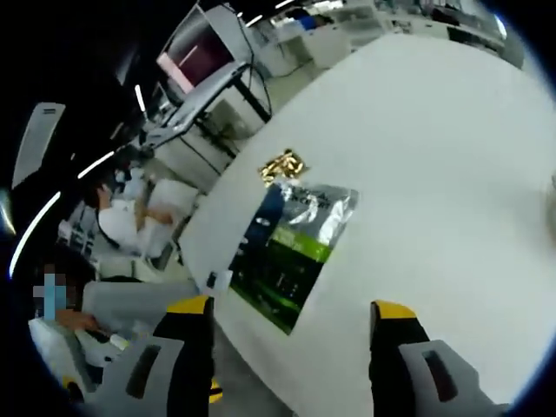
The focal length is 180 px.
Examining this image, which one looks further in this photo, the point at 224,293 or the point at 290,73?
the point at 290,73

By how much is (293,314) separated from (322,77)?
504 millimetres

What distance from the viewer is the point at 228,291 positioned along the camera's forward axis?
206mm

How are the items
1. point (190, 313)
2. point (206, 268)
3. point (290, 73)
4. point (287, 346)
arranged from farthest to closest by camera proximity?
point (290, 73) > point (206, 268) > point (287, 346) > point (190, 313)

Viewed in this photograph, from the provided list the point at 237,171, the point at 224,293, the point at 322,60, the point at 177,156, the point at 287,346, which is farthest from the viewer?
the point at 322,60

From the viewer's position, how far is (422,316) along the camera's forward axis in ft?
0.33

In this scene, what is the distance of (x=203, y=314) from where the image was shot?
0.08 meters

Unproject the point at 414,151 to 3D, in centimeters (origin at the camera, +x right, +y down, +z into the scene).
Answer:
(14.5, -7.6, 16.7)

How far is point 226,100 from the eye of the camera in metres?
1.42

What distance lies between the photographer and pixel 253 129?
5.683ft

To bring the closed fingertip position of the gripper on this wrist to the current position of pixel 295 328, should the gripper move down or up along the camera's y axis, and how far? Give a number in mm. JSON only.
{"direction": "down", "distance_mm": 48}

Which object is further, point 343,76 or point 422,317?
point 343,76

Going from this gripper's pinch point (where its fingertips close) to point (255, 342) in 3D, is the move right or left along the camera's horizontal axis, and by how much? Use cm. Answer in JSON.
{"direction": "left", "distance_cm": 4.6}

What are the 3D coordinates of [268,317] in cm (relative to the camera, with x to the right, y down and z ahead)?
(-2.0, 10.1, 16.5)

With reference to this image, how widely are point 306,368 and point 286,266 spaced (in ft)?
0.35

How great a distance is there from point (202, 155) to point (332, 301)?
157.2cm

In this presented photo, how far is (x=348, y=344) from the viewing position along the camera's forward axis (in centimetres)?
12.1

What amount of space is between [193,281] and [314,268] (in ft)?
0.67

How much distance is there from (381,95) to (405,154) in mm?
150

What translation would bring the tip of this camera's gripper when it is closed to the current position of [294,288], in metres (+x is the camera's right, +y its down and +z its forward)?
(-0.007, 0.013, 0.039)

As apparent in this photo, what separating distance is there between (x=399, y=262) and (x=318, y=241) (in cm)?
8.0

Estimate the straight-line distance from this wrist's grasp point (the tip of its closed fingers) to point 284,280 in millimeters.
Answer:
52

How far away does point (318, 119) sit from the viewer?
0.28 m

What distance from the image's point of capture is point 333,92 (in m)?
0.30

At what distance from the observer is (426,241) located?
0.13 meters

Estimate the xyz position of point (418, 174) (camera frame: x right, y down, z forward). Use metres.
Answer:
(0.135, -0.045, 0.155)

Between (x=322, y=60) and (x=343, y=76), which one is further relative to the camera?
(x=322, y=60)
